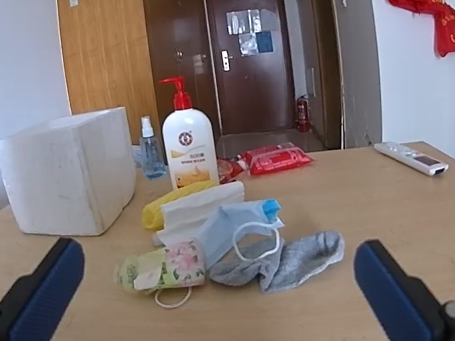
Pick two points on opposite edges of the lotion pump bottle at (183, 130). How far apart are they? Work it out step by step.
Real span ≈ 8.0 cm
Edge pixels: (162, 134), (211, 126)
Span in the image = sqrt((211 - 162)^2 + (134 - 126)^2) = 50 px
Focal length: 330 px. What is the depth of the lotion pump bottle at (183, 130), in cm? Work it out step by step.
Distance = focal length * real span / span in the image = 330 * 8.0 / 50 = 52.8 cm
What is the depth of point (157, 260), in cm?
30.9
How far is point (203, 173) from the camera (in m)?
0.52
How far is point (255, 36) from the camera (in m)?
4.04
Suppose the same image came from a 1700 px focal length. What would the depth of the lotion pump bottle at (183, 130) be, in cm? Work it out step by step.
Distance = focal length * real span / span in the image = 1700 * 8.0 / 50 = 272.0 cm
